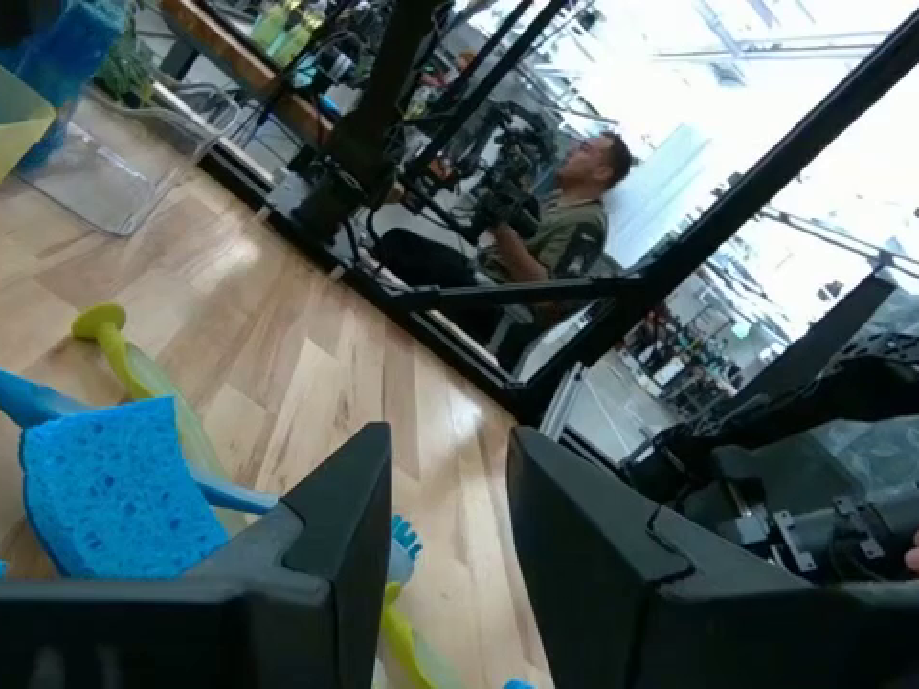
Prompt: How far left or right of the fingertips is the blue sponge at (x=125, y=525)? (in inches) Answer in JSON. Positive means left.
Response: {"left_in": 4.7}

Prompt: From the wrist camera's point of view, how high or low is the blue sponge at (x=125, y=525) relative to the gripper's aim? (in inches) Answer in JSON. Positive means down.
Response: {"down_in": 3.5}

